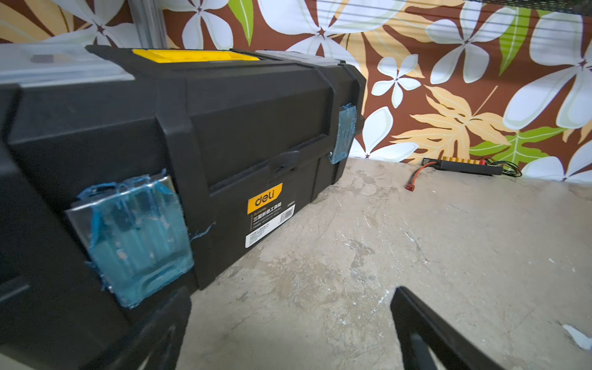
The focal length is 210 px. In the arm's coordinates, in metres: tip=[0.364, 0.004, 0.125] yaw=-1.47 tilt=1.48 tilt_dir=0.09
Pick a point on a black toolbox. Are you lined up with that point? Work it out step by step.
Black toolbox: at (192, 144)
Where the gripper would land if lowered vertically: below the picture
Offset right in the picture ≈ -0.064 m
Offset up in the picture ≈ 0.063 m
Picture right, in the arm's axes = (cos(yaw), sin(yaw)) = (cos(-1.47), sin(-1.47)) = (0.101, -0.995)
Picture up, in the arm's axes = (-sin(yaw), cos(yaw)) = (0.995, 0.101)
Move = offset right * picture right + offset up * picture up = -0.064 * (0.101, -0.995) + 0.063 * (0.995, 0.101) = (0.056, 0.070) m
New position = tip + move = (0.364, 0.004) + (0.056, 0.070) = (0.420, 0.074) m
Length of the move = sqrt(0.056^2 + 0.070^2) = 0.090 m
Lined up (within 0.02 m)? 0.090 >= 0.02, so no
